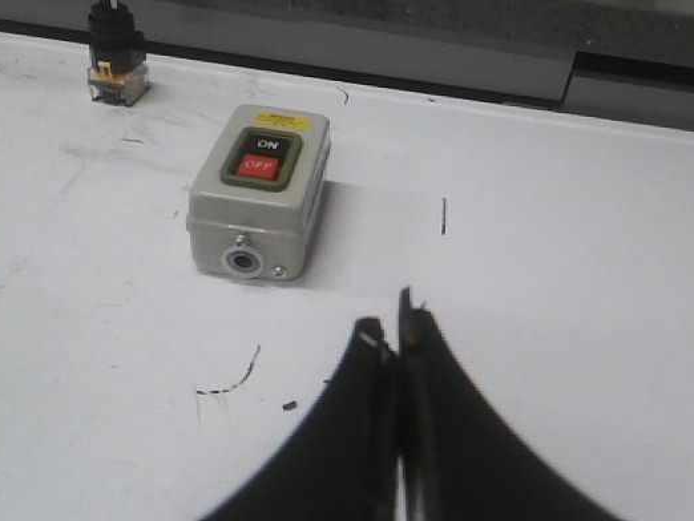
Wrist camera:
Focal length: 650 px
Compared with the jaws, the grey switch box located at <258, 193> is off to the left.
Ignoring sideways offset, the grey switch box located at <258, 193> is ahead of the fingertips along the gripper's pointing direction by nineteen centimetres.
